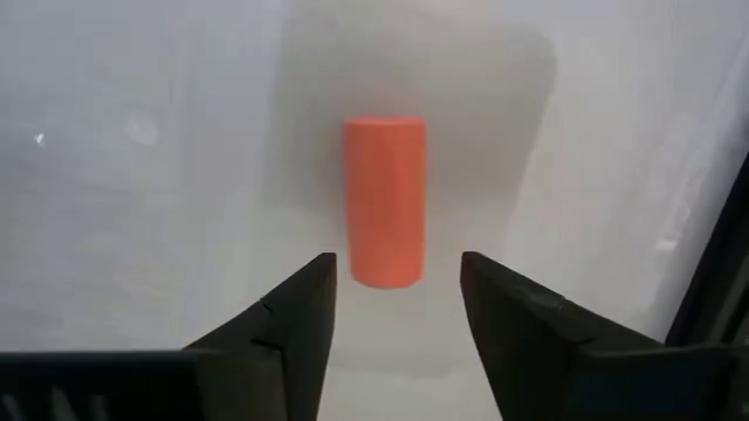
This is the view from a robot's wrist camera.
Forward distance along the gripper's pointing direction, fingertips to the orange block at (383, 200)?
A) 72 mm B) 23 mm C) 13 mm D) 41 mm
B)
